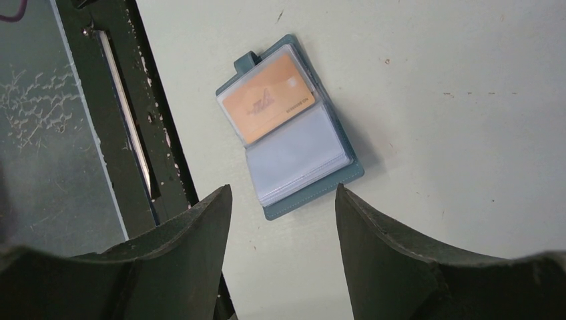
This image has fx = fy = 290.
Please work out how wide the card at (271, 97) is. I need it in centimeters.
5.5
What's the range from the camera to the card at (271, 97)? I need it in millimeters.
285
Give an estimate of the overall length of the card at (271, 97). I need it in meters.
0.086
